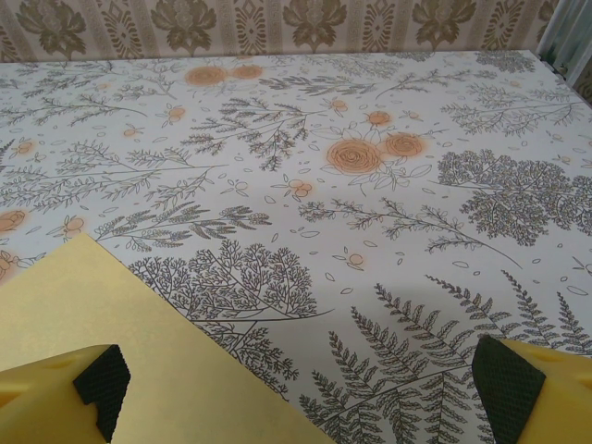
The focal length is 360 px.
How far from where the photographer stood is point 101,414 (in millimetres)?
82

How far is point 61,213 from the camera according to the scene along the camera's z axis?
0.763 ft

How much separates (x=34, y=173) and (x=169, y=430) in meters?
0.21

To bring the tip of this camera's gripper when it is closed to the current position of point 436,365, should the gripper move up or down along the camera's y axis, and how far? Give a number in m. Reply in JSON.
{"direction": "down", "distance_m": 0.032}

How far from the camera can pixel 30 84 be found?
0.34m

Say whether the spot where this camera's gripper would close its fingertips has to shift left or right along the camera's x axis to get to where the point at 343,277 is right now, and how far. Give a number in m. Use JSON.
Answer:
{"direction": "right", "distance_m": 0.024}

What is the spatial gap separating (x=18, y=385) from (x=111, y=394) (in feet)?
0.07

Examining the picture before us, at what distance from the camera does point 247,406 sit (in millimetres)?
156

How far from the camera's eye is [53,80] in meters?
0.35

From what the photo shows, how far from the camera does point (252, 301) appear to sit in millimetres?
190

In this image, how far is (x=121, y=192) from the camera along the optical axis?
24.5 centimetres

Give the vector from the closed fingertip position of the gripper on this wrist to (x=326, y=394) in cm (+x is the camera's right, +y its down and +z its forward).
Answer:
(1.1, 4.1, 6.6)

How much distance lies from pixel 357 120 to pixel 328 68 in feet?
0.31

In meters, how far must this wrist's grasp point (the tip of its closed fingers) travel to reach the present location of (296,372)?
0.08

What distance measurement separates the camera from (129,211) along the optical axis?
9.19 inches

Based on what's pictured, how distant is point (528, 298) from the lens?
0.623 ft

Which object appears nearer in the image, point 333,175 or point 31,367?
point 31,367

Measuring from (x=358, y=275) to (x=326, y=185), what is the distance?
0.243 feet

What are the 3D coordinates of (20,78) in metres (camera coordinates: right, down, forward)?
(-0.274, -0.141, 0.352)

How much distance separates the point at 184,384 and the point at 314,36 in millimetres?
370

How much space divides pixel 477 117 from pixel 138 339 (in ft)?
0.99

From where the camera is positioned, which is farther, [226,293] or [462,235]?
[462,235]

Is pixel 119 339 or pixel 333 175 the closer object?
pixel 119 339

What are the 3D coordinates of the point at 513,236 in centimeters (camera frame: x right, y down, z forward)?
(13.1, 0.9, 21.8)

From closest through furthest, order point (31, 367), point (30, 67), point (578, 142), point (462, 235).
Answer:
point (31, 367)
point (462, 235)
point (578, 142)
point (30, 67)

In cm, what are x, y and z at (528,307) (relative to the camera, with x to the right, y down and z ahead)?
(12.0, 4.5, 18.6)

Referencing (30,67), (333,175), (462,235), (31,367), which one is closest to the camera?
(31,367)
